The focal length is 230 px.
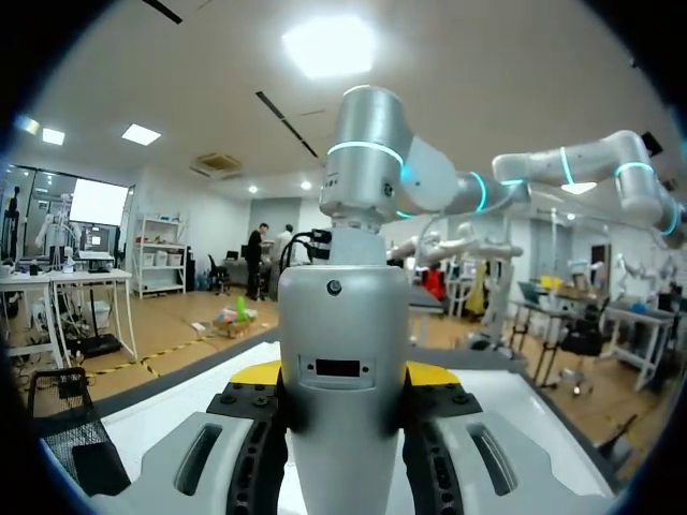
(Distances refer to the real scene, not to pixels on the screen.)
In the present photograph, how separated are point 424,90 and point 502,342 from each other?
2.560 metres

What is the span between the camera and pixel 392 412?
75mm

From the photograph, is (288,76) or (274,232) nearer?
(288,76)

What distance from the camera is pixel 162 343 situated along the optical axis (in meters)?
1.606

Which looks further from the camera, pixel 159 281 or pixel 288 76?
pixel 159 281

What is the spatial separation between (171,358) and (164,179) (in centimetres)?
392.1

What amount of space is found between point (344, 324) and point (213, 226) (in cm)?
575.0

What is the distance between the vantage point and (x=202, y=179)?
13.425ft

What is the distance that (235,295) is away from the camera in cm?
448.1

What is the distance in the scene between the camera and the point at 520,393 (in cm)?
28.3

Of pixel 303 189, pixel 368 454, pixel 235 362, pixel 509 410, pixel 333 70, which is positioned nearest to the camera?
pixel 368 454

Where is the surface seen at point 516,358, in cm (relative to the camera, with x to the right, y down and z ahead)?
(143.9, 80.1, 143.2)

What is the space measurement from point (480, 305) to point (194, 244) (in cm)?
608.0

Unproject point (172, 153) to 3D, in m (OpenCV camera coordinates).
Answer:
(-3.094, -1.958, 2.724)

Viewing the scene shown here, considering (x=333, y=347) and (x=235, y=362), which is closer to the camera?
(x=333, y=347)

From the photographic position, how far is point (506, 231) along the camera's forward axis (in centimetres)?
166.7

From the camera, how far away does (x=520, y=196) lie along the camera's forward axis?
17.34 inches

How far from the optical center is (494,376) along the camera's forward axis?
0.368m

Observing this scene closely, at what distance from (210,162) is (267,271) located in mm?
2650

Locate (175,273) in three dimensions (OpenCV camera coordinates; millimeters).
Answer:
(-3718, 164, 3852)

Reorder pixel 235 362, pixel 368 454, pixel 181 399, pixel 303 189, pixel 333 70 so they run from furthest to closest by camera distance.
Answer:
1. pixel 303 189
2. pixel 333 70
3. pixel 235 362
4. pixel 181 399
5. pixel 368 454

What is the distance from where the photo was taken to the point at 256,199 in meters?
5.493

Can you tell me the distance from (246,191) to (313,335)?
5.735m
